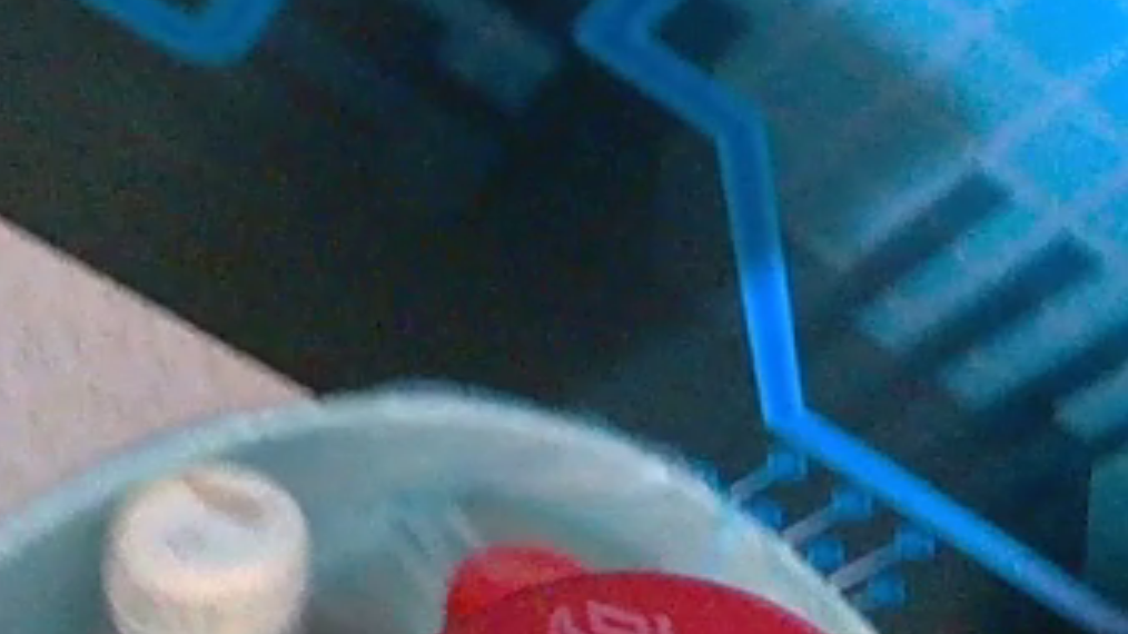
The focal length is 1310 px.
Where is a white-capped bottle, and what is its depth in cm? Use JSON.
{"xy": [211, 545], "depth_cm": 21.7}
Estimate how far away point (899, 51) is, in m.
0.407
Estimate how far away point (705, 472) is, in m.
0.575
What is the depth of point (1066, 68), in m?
0.399
